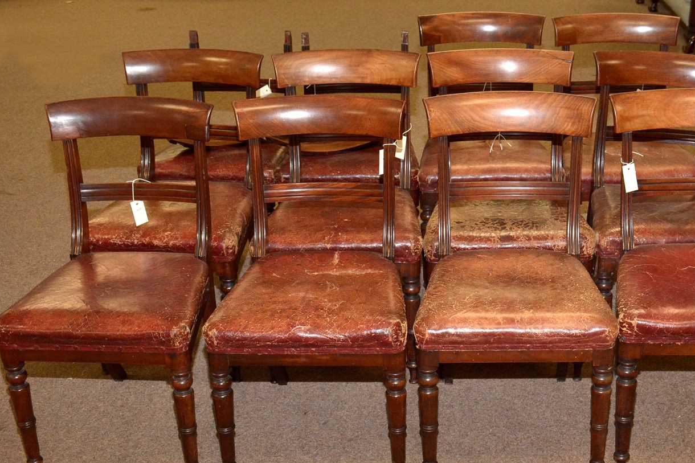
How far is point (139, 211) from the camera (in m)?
2.66
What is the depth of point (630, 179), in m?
2.45
